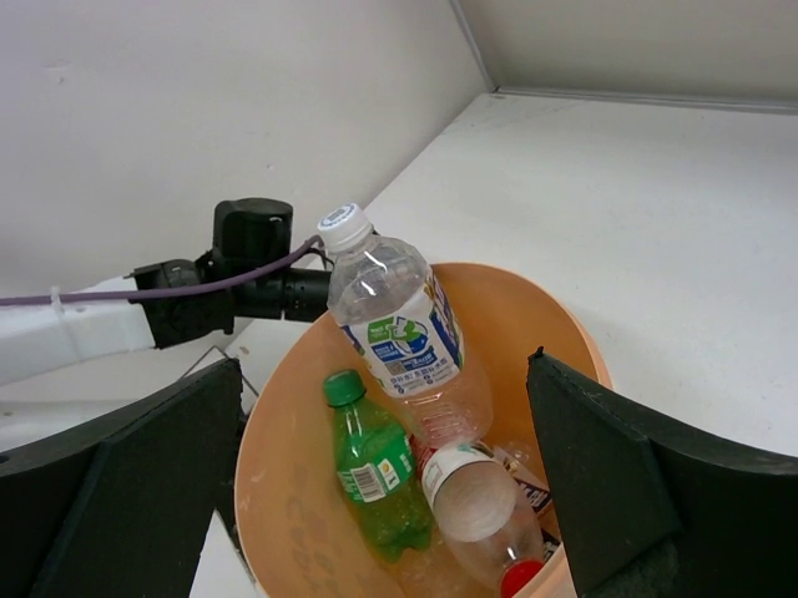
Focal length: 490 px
1. Quick one: fingertip distance to the bin at column 303, row 547?
Around 24.2 cm to the bin at column 303, row 547.
2. What is the separation between the fingertips and the green bottle at column 375, row 464?
Estimated at 24.4 cm.
